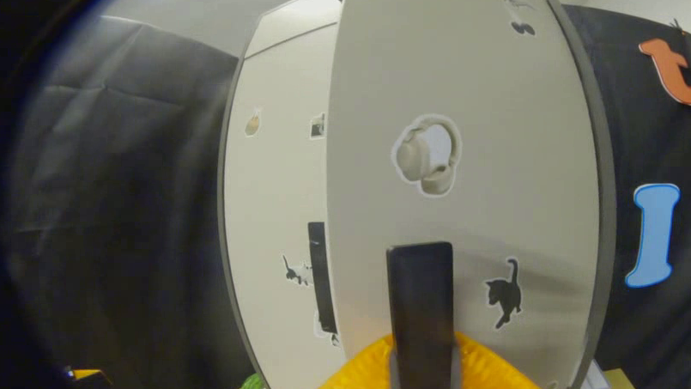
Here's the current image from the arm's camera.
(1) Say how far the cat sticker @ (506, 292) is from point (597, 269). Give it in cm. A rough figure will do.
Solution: 7 centimetres.
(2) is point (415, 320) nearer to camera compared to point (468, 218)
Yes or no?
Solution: Yes.
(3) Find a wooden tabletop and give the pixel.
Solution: Not in this picture.
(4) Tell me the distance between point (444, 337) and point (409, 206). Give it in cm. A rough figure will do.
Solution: 8 centimetres.
